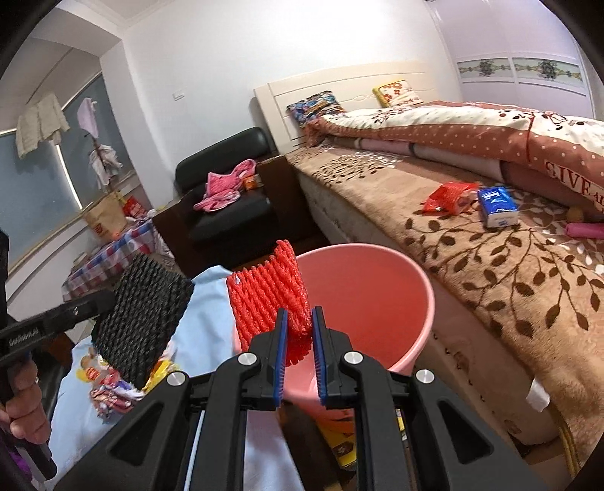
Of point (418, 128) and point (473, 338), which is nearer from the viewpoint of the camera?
point (473, 338)

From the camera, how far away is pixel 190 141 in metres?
1.632

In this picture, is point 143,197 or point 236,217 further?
point 143,197

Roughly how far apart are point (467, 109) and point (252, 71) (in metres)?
1.813

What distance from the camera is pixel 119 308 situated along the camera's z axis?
14.1cm

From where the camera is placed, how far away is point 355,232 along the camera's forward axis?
2.154 ft

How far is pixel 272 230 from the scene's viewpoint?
4.519 ft

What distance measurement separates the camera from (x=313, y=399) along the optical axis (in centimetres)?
15.5

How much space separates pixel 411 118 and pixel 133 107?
207.0 cm

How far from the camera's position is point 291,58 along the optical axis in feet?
4.676

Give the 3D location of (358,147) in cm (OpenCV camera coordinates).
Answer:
(26.2, -49.6, 95.3)

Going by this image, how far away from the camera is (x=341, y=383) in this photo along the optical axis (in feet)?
0.232

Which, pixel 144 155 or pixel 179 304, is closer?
pixel 179 304

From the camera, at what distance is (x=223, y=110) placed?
157.5cm

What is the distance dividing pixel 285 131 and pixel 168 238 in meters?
1.170

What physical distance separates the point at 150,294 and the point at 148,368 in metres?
0.058

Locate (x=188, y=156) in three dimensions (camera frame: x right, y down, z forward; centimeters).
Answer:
(-95.0, -85.3, 168.1)

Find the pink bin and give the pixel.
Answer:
[412,272]

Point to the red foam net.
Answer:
(270, 298)
